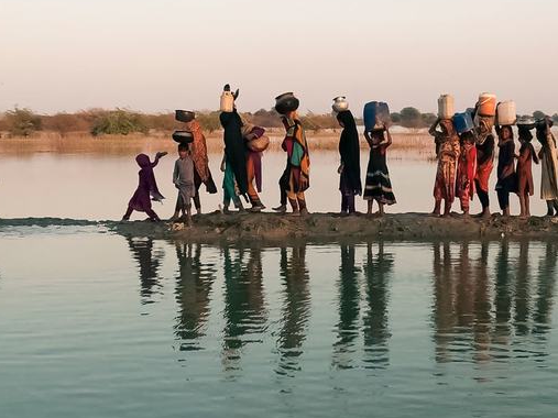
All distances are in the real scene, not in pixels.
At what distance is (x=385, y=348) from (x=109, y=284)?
461cm

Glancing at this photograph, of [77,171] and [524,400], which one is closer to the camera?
[524,400]

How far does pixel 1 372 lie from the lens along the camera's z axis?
7707 millimetres

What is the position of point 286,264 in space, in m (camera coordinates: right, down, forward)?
(0.11, 0.76, 13.57)

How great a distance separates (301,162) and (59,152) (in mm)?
38519

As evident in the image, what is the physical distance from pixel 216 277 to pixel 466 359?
5117 mm

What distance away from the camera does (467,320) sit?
950 cm

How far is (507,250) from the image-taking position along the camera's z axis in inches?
580

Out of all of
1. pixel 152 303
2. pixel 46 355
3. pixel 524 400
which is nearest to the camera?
pixel 524 400

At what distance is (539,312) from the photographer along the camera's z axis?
9.84 m

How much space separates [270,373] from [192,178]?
31.8ft

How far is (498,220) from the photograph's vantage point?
16.4 m

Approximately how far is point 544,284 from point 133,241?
7.24 metres

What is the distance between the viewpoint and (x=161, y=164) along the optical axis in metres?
44.9

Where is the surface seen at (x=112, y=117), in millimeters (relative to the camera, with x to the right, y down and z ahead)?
(-13149, -7284, 78121)

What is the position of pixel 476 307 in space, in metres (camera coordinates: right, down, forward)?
(2.04, 1.02, 10.19)

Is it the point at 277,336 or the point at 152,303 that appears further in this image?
the point at 152,303

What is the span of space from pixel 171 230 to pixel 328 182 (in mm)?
13898

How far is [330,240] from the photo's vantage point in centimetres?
1593

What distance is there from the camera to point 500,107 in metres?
16.8

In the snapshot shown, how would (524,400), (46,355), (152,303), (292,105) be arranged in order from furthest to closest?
(292,105) → (152,303) → (46,355) → (524,400)

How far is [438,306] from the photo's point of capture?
10.3 m

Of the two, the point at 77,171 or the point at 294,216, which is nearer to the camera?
the point at 294,216
